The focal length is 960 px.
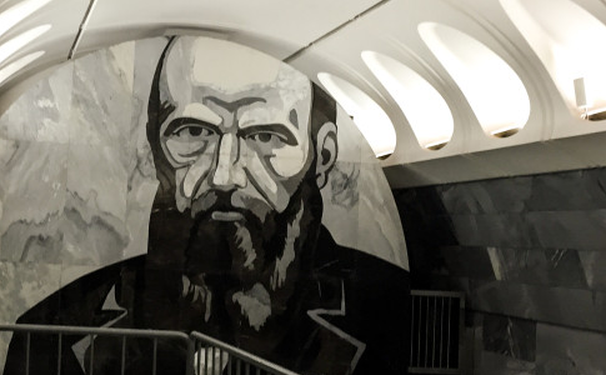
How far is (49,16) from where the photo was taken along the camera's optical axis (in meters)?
10.2

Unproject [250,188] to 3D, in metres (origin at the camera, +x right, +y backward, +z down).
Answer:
(-0.70, -12.76, 0.01)

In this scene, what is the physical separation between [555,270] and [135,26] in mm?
5884

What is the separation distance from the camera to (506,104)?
11056 mm

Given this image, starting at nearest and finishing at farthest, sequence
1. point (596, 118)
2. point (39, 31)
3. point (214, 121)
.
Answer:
point (596, 118)
point (39, 31)
point (214, 121)

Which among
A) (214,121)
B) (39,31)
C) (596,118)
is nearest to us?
(596,118)

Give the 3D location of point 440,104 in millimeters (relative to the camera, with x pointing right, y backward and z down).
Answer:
(1719, -12542, -1041)

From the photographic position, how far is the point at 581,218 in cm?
1052

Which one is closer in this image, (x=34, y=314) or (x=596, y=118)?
(x=596, y=118)

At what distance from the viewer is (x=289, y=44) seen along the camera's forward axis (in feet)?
41.8

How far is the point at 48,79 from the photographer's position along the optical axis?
12.1 metres

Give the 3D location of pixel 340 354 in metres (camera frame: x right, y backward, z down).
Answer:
(0.51, -13.04, 2.27)

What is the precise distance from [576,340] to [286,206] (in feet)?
13.0

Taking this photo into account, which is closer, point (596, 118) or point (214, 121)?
point (596, 118)

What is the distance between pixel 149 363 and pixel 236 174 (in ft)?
9.00

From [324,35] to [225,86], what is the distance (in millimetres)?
1636

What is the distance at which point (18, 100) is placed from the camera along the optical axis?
1187 cm

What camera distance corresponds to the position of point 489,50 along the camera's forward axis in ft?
35.0

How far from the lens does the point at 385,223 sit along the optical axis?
43.9 ft

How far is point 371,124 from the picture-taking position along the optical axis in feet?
47.1

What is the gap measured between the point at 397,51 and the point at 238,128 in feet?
8.38

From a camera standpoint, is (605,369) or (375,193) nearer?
(605,369)

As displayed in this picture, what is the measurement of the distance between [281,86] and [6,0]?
197 inches
